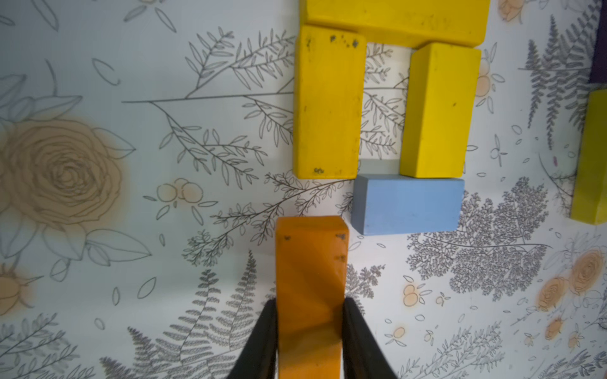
(1) depth check: the surface at column 523, row 162 beyond the surface at column 88, row 202? True or false?
Solution: True
(2) How far off is the surface at column 417, row 159 from the surface at column 523, row 162? Spell it out.
Solution: Ten centimetres
(3) If I'm looking through this camera, how far away is the surface at column 417, row 159? Spell it out.
Solution: Eleven centimetres
(4) How far is the surface at column 458, row 70 from where the picture was taken? Spell it out.
Solution: Ten centimetres
